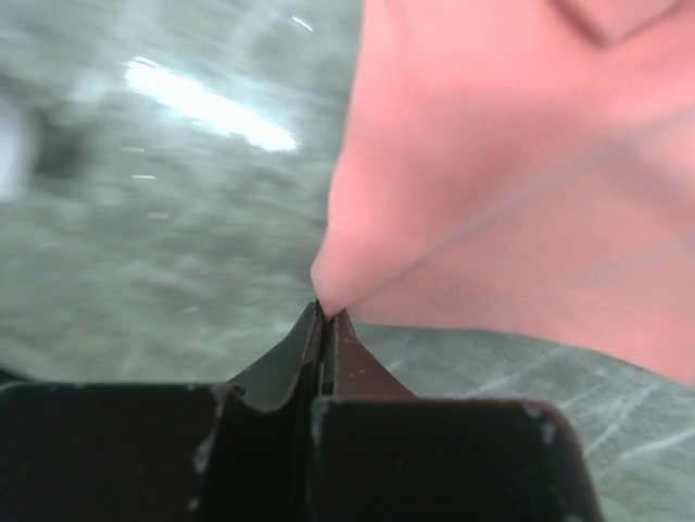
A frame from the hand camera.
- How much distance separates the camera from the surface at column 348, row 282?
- 0.161 m from the camera.
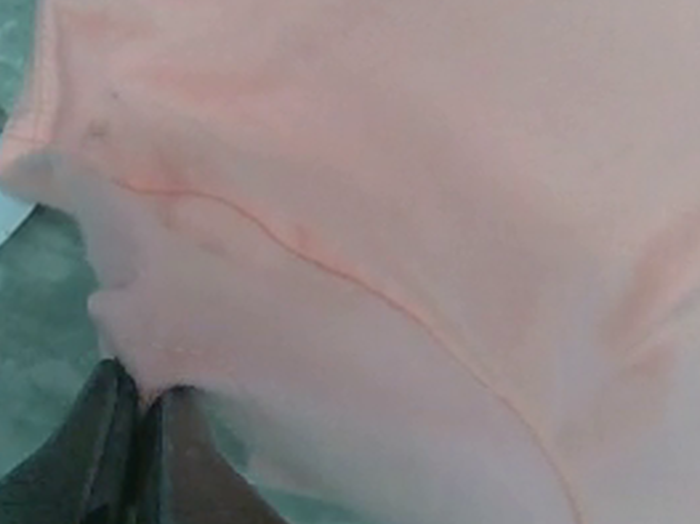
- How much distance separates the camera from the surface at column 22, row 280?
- 0.294 m from the camera.
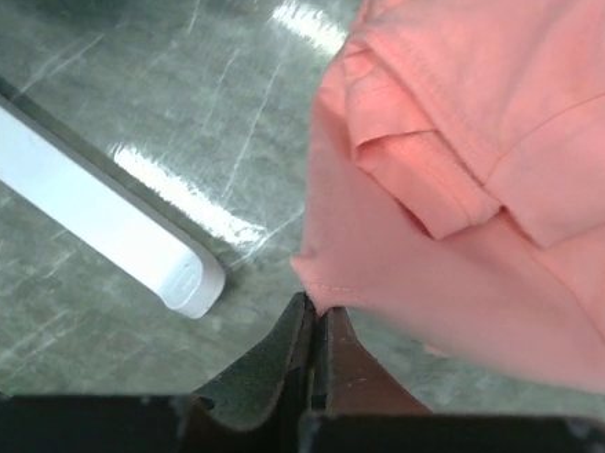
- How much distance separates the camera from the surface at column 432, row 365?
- 0.285 m from the camera.
